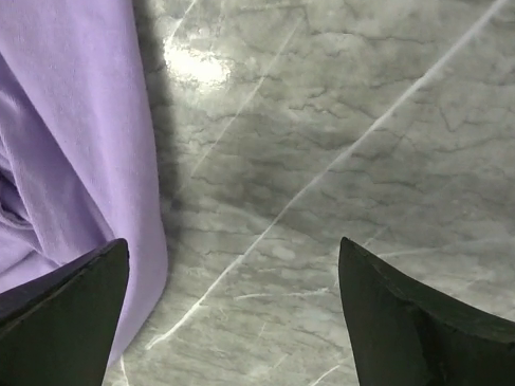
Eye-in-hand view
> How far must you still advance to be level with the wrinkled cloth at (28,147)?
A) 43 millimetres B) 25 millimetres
A)
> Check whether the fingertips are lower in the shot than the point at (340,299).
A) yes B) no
B)
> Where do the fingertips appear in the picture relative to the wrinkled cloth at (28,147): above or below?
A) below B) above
A)
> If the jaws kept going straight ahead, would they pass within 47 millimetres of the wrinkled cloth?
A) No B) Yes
A)
